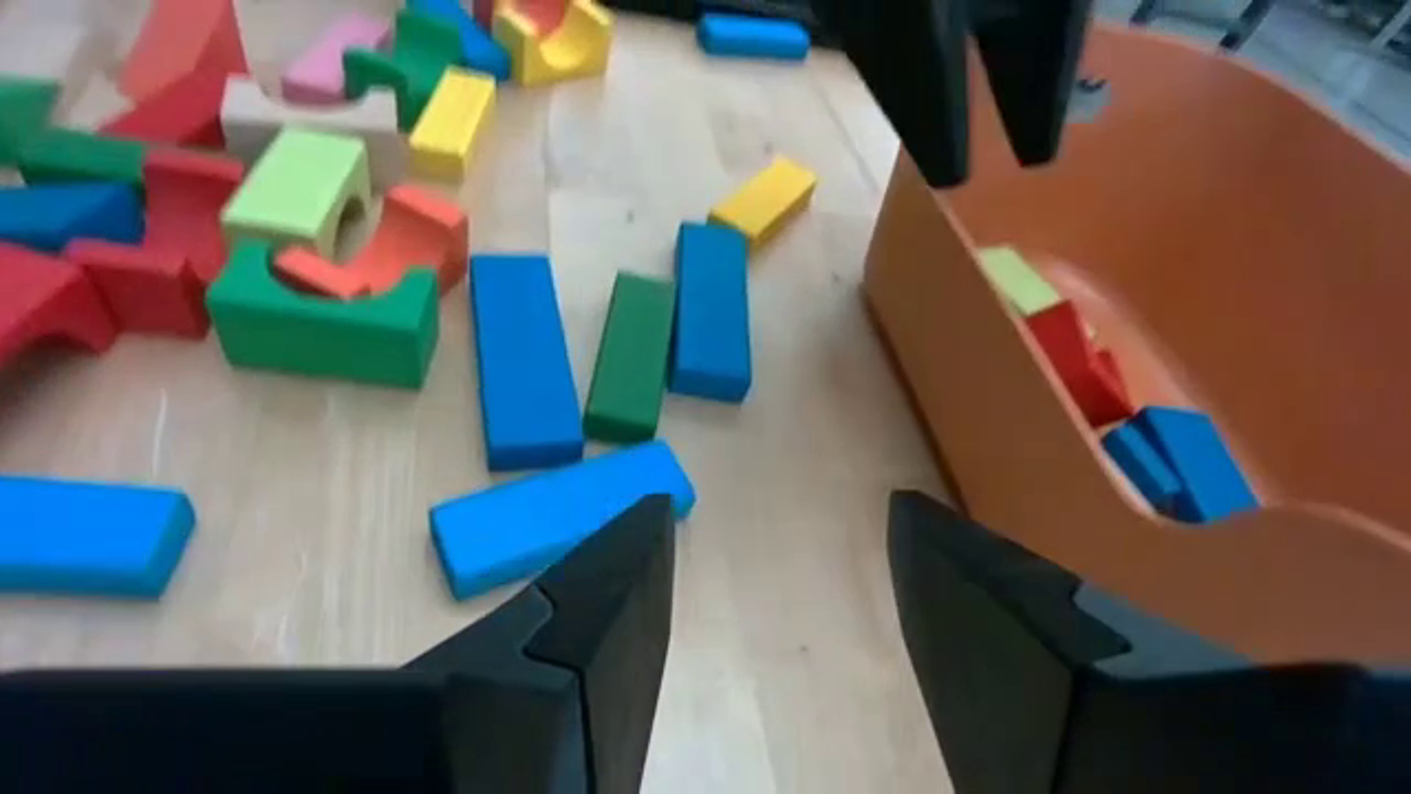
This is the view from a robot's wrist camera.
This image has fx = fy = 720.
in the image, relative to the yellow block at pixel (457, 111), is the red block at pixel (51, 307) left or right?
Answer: left
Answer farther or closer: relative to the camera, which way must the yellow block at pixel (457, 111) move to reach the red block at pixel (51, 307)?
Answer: closer
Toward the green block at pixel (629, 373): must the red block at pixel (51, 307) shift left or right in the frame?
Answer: right
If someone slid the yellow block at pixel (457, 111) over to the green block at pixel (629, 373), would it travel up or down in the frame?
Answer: down
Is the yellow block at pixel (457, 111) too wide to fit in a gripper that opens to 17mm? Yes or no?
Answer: yes
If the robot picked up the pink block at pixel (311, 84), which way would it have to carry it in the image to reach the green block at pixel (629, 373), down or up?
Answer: down
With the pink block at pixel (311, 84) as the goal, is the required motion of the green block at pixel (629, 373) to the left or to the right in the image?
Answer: left
